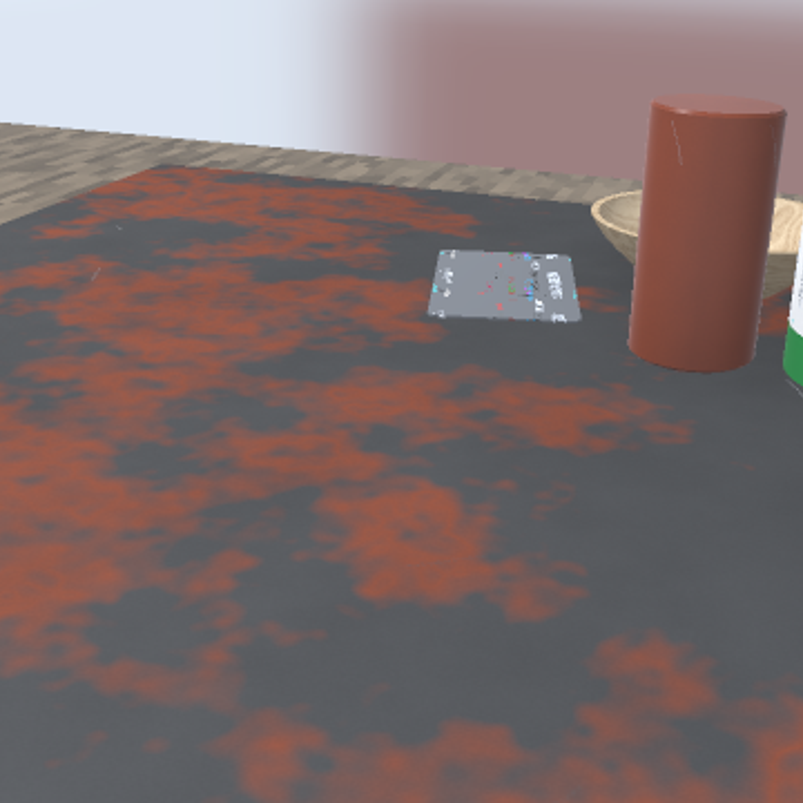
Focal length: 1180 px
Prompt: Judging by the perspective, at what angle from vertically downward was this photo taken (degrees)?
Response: Around 67 degrees.

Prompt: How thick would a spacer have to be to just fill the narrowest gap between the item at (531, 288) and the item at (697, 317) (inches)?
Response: Around 0.9 inches.

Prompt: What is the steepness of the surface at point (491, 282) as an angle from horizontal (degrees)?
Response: Around 0 degrees.

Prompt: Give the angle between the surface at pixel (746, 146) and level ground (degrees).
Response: Around 90 degrees.

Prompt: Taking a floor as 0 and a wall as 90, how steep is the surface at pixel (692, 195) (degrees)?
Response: Around 90 degrees.

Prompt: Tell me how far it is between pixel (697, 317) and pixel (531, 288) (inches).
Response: Around 3.8 inches.

